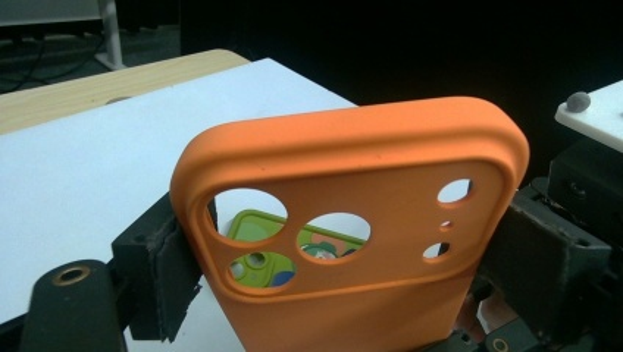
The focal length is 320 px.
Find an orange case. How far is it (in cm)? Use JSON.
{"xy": [353, 167], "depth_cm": 6.1}
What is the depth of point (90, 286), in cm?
5.8
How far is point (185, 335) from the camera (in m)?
0.20
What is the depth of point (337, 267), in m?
0.08
